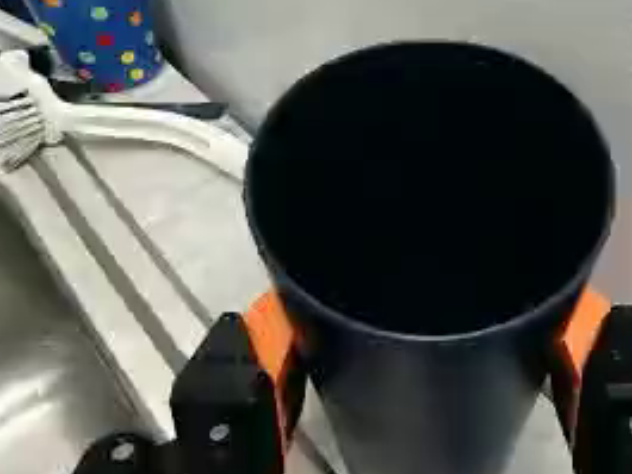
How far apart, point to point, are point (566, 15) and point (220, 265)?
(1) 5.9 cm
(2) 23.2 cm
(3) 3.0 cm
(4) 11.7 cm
(2) 23.2 cm
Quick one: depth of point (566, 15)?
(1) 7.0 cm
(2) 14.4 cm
(2) 14.4 cm
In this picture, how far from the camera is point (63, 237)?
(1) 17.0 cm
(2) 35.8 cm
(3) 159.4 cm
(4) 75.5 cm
(2) 35.8 cm
